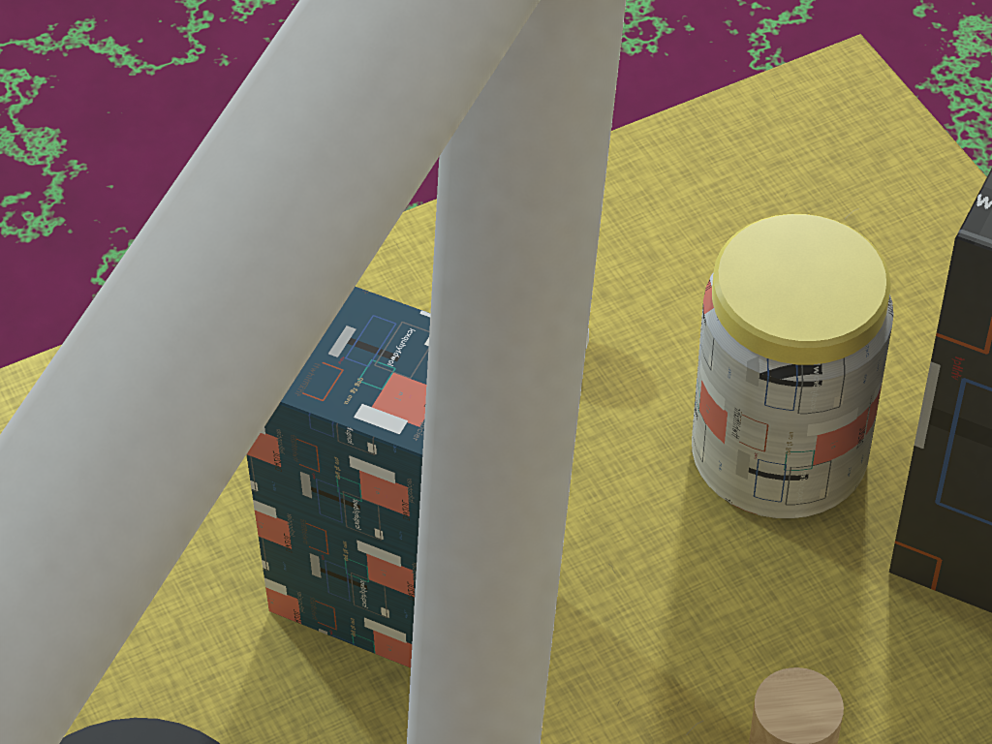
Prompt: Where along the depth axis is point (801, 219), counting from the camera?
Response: 1.080 metres.

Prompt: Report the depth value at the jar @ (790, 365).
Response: 1.050 metres.

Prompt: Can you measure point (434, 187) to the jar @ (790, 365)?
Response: 1.181 metres.

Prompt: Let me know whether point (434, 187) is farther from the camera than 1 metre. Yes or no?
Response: Yes.

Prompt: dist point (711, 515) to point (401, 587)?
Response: 0.168 metres.

